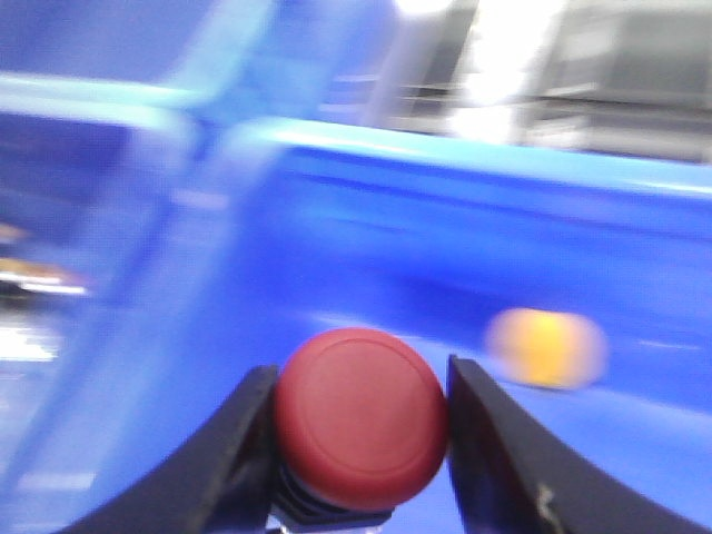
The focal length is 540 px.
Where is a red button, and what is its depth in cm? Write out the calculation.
Position in the image: (362, 408)
Edge pixels: (361, 328), (361, 510)
Apparent size = 510 - 328 = 182 px
Real size ≈ 3.2 cm
Depth = focal length · real size / apparent size = 540 · 3.2 / 182 = 9.5 cm
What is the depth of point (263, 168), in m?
0.271
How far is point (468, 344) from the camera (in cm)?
34.5
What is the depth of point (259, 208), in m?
0.283
